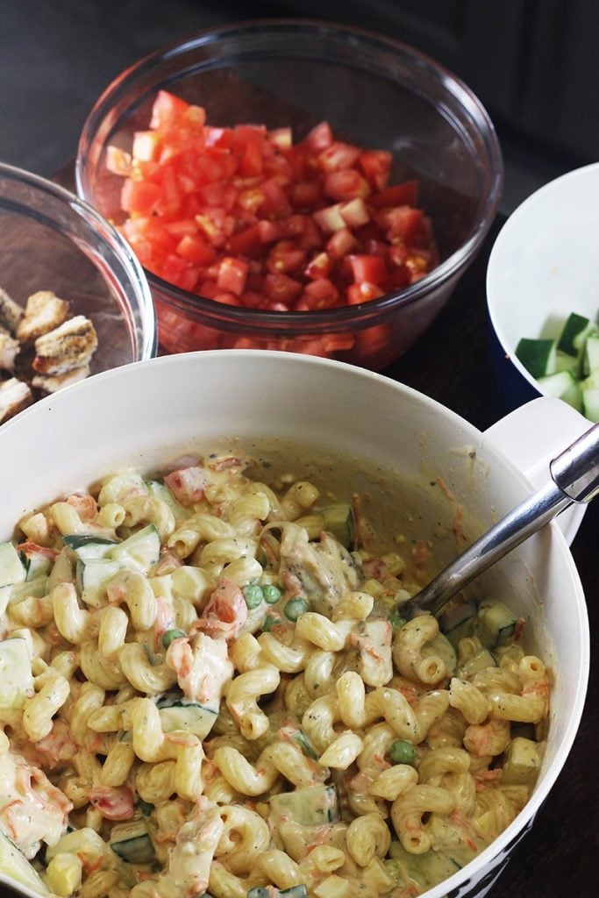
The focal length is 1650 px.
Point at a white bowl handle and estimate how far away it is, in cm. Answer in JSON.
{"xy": [540, 445], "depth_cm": 63.0}
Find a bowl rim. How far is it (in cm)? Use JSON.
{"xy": [341, 312], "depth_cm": 75.0}
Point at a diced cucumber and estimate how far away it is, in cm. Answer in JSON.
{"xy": [306, 807], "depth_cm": 61.9}
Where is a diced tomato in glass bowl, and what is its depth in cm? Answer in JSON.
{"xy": [292, 188], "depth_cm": 85.6}
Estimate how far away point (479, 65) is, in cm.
110.3
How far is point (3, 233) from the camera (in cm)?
79.8
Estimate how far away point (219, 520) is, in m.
0.671
